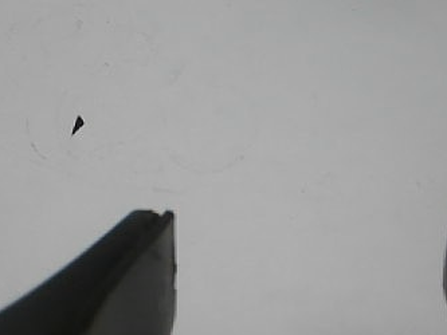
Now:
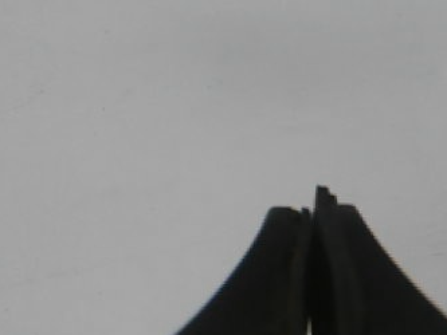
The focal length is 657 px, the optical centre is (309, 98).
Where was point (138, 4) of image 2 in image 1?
[355, 67]
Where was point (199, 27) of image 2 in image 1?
[418, 107]
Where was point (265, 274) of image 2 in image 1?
on the gripper
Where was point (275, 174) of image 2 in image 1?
out of view
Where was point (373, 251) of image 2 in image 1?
on the gripper
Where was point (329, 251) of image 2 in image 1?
on the gripper
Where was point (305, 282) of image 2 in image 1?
on the gripper
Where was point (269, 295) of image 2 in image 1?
on the gripper
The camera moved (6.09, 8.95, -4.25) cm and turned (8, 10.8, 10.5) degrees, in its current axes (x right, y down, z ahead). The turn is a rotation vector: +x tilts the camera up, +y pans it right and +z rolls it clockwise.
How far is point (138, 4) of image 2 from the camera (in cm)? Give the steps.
Same point in image 1: (355, 67)
Lens distortion: small
With the camera's turn undone = (355, 67) rotated by (-8, -10.8, -10.5) degrees = (233, 162)
Disparity in y = 162 − 4 = 158 px
Pixels from centre = 162 − 98 = 64 px
Depth = (focal length × move down − pixels from centre × move ahead) / disparity = (657 × 8.95 − 64 × (-4.25)) / 158 = (5880.15 − (-272)) / 158 = 6152.15 / 158 = 38.9 cm
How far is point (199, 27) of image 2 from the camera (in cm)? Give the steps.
Same point in image 1: (418, 107)
Lens distortion: small
With the camera's turn undone = (418, 107) rotated by (-8, -10.8, -10.5) degrees = (302, 190)
Disparity in y = 190 − 27 = 163 px
Pixels from centre = 190 − 98 = 92 px
Depth = (focal length × move down − pixels from centre × move ahead) / disparity = (657 × 8.95 − 92 × (-4.25)) / 163 = (5880.15 − (-391)) / 163 = 6271.15 / 163 = 38.5 cm
